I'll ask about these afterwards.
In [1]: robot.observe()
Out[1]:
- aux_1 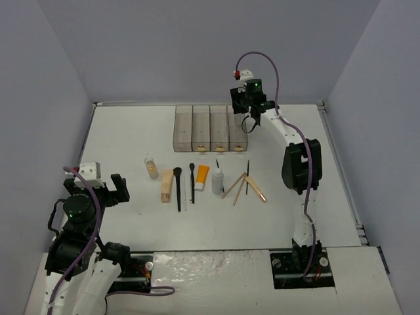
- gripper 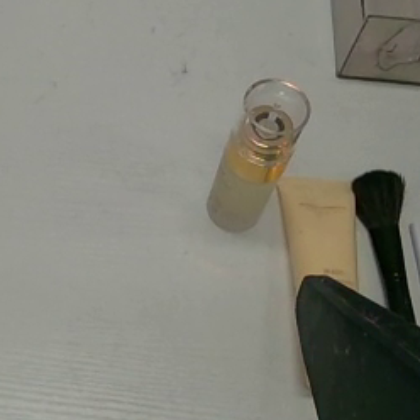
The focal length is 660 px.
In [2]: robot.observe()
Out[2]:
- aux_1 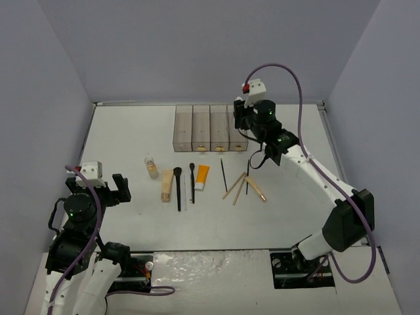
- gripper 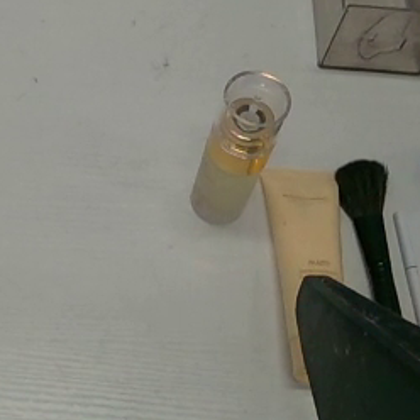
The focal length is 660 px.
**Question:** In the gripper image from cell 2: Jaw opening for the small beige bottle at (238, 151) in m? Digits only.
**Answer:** 0.035

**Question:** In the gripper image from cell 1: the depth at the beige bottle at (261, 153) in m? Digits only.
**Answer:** 0.353

